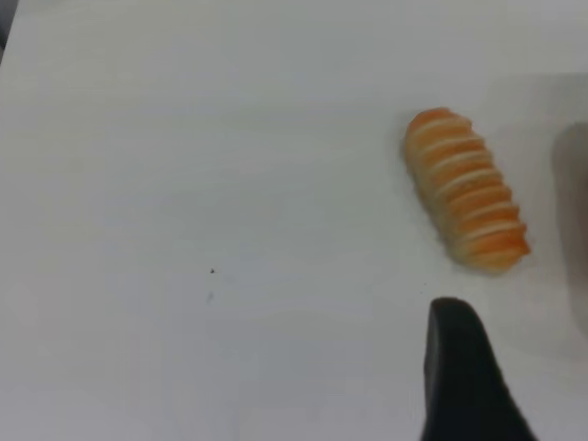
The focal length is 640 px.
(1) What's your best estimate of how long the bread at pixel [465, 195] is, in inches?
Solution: Measured along its longest side, the bread at pixel [465, 195] is about 5.8 inches.
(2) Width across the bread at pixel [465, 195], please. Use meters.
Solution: A grasp on the bread at pixel [465, 195] requires a jaw opening of about 0.064 meters.
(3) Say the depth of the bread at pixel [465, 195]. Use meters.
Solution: In this image, the depth of the bread at pixel [465, 195] is roughly 0.497 meters.
